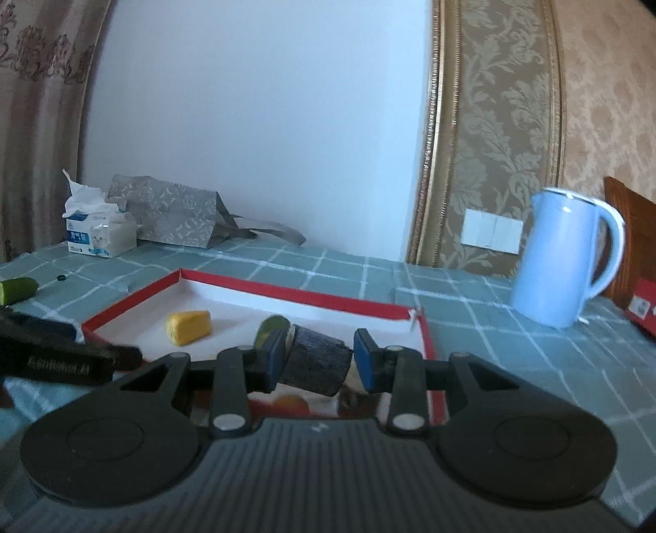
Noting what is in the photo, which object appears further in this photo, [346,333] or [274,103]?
[274,103]

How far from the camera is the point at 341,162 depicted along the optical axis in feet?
2.585

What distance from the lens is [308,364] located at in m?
0.131

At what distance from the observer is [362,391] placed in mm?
199

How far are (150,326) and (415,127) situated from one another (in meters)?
0.755

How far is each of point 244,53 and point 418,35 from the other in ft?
1.685

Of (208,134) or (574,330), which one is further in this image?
(208,134)

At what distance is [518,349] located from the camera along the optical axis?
329 millimetres

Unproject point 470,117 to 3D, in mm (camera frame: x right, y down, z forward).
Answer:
(370, -347, 624)

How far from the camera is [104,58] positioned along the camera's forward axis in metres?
0.803

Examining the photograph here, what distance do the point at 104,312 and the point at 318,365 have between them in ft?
0.791

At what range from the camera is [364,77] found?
71.9 centimetres

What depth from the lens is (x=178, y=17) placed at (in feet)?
2.402

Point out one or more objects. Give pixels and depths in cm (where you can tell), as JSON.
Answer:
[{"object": "red box", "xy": [642, 306]}, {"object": "dark-skinned fruit chunk", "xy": [318, 366], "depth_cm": 13.2}]

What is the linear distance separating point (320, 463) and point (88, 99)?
1.397 meters

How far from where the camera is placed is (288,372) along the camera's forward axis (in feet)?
0.425

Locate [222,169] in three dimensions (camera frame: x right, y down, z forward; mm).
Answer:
(-282, -266, 843)

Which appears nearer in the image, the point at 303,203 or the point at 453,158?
the point at 453,158
